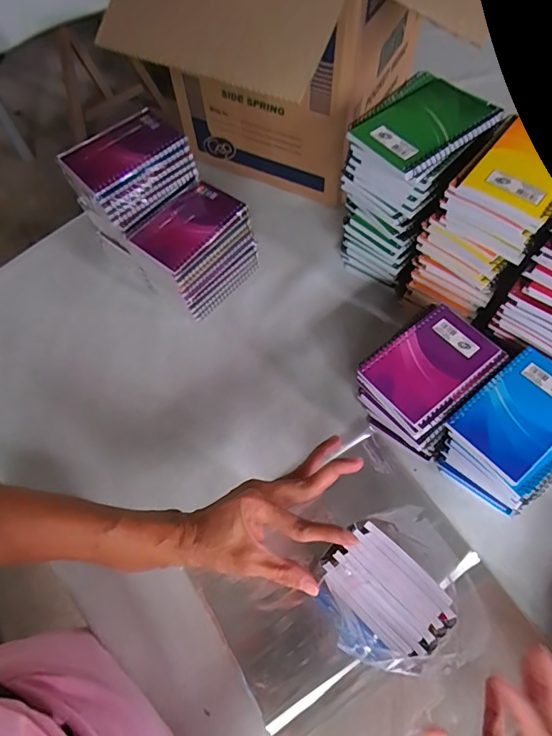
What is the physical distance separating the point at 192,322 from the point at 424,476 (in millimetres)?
353

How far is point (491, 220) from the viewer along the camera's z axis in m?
0.431

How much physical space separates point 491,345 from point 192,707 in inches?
18.16

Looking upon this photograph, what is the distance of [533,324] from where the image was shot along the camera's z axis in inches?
18.51

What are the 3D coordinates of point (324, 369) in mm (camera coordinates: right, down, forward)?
(63, 1, 577)

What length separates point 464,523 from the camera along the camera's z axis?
18.81 inches

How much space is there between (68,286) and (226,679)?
0.587 m

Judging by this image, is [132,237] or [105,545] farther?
[132,237]

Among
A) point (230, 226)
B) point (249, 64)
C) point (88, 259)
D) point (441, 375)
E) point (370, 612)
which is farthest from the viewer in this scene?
point (249, 64)

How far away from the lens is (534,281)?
1.459 ft

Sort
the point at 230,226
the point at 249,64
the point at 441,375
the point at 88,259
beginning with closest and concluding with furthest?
the point at 441,375 → the point at 230,226 → the point at 88,259 → the point at 249,64

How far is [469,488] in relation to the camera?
492 mm

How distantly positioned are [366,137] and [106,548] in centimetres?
45.1

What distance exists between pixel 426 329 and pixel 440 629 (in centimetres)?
29.1

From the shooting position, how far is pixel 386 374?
464mm

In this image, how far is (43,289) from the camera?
0.707m

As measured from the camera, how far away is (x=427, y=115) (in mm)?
452

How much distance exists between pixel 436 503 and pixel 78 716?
1.222 feet

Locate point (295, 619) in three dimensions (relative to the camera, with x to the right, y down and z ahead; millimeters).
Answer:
(19, 250, 441)

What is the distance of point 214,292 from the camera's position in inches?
24.14

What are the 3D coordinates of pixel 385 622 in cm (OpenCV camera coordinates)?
(7.9, 18.4, 32.1)

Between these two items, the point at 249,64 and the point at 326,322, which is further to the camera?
the point at 249,64
